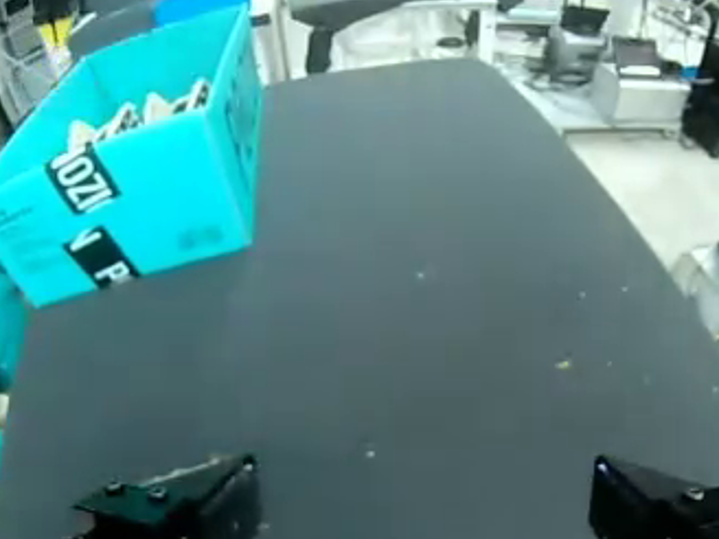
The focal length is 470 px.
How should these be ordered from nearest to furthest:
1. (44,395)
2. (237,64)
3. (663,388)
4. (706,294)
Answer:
(663,388) < (44,395) < (237,64) < (706,294)

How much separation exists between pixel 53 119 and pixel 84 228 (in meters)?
0.24

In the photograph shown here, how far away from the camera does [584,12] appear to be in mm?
1913

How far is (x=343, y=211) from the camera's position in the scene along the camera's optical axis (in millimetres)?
479

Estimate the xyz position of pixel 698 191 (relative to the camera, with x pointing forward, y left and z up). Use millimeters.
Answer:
(1544, -1394, 359)

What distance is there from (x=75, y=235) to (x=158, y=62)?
1.255 feet

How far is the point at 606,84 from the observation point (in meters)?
1.73

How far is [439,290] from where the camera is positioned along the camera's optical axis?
39.3 centimetres

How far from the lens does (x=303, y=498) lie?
286 mm

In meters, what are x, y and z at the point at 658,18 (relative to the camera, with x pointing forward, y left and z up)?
(3.168, -2.640, 2.421)

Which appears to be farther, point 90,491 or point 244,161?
point 244,161

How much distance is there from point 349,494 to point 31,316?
1.379 feet

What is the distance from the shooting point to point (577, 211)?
1.467 ft

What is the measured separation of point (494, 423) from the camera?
305 millimetres

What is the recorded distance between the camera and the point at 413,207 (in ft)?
1.55

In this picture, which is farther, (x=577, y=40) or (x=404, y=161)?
(x=577, y=40)

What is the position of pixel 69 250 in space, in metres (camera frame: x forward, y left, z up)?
(0.403, 0.295, 0.024)

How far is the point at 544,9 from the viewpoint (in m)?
2.60

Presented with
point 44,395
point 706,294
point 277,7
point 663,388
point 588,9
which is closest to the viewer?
point 663,388

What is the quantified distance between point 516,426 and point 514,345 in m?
0.07

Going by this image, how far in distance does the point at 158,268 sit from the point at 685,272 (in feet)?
3.72

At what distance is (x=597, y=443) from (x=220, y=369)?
298 mm

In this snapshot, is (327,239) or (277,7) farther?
(277,7)
